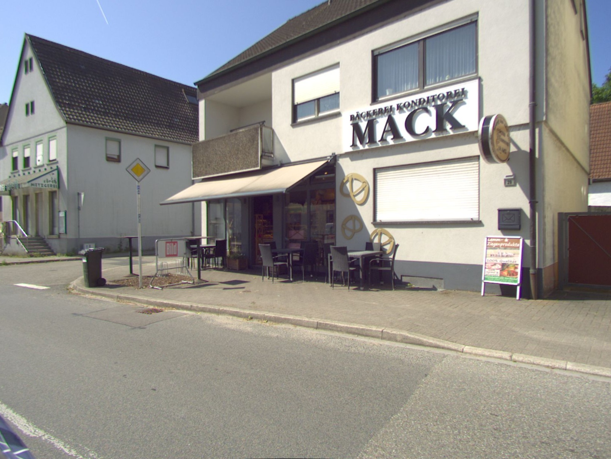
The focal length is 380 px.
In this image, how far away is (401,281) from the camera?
881 cm

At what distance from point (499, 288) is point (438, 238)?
150 centimetres

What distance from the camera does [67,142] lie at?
1958cm

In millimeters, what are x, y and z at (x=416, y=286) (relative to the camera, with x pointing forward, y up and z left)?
(8592, -1227, -2470)

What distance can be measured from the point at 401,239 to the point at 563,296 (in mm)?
3183

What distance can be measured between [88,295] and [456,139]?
8.92 m

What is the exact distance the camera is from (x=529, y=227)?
7133 mm

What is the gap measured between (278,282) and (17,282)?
818 cm

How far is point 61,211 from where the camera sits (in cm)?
1991

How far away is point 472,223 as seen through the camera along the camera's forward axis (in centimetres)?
779

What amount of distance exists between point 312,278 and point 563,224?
566cm

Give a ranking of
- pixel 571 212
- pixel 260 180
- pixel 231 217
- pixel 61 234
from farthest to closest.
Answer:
1. pixel 61 234
2. pixel 231 217
3. pixel 260 180
4. pixel 571 212

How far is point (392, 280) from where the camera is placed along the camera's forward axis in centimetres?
891

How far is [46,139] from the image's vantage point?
20896 millimetres

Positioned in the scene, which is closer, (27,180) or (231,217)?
(231,217)

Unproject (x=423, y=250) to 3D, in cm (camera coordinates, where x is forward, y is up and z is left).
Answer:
(846, -45, -258)

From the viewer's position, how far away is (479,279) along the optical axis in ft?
25.3

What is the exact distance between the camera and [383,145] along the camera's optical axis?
8942mm

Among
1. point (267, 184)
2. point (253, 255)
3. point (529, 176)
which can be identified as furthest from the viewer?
point (253, 255)

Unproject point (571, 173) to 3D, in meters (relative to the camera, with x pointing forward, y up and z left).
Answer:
(10.03, 1.39, -6.82)

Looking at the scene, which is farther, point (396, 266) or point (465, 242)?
point (396, 266)

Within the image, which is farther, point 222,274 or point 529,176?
point 222,274

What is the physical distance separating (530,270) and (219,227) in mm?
9983
